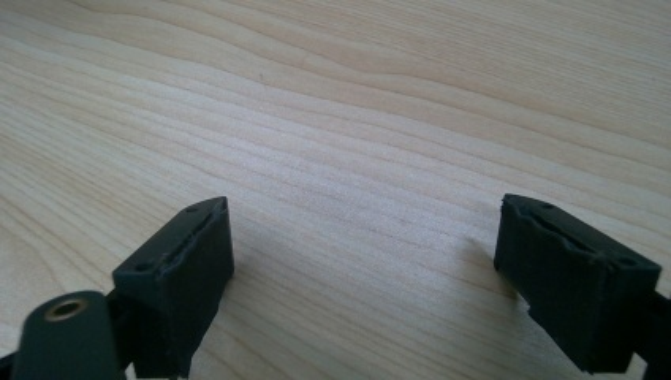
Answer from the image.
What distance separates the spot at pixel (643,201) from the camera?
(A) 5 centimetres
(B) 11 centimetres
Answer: (B) 11 centimetres
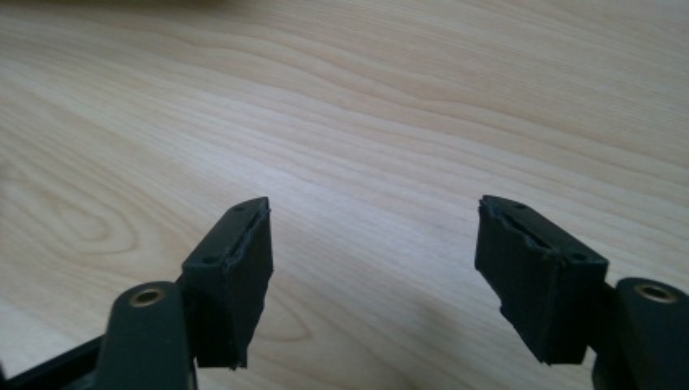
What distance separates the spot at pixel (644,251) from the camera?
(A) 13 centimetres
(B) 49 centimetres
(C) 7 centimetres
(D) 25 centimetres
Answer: (A) 13 centimetres
